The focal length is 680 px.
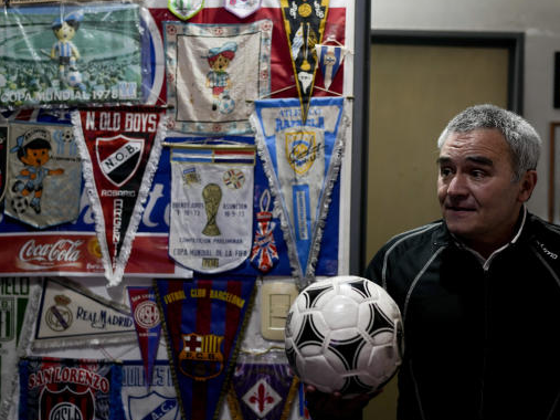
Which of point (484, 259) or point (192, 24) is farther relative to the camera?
point (192, 24)

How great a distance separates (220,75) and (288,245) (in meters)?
0.62

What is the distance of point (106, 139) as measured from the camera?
236 cm

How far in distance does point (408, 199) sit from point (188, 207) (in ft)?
4.64

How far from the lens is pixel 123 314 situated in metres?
2.35

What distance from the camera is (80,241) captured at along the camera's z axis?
2.36 meters

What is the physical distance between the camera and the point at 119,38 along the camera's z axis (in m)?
2.35

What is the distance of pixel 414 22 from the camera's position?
3356 mm

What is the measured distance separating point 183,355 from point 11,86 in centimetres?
109

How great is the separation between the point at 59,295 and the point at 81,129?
58cm

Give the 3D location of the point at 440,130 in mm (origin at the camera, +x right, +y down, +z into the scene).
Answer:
(790, -389, 3359)

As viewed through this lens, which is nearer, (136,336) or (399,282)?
(399,282)

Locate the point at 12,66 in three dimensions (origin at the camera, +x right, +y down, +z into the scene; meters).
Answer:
(-0.92, -0.49, 2.37)

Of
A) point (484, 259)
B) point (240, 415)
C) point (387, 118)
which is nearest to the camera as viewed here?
point (484, 259)

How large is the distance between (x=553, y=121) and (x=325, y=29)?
153cm

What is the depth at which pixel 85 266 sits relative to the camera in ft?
7.71

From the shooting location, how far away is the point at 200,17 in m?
2.35

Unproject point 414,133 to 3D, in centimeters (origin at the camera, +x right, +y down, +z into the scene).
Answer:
(67, -38, 339)

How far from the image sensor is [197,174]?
2334mm

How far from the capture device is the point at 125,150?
7.72ft

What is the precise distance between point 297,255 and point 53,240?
0.84 metres

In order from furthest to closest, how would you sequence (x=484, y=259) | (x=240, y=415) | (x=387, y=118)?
1. (x=387, y=118)
2. (x=240, y=415)
3. (x=484, y=259)

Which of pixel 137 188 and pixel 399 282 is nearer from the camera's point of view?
pixel 399 282
